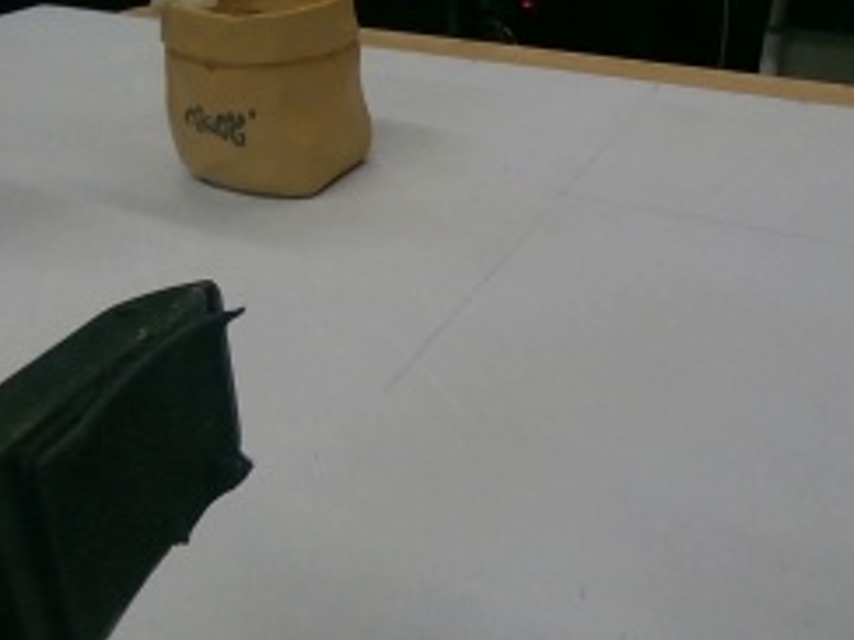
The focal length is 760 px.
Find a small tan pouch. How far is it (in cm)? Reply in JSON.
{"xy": [267, 106], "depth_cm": 29.9}
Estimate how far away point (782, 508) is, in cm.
18.4
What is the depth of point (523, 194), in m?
0.323
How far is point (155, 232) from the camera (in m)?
0.299
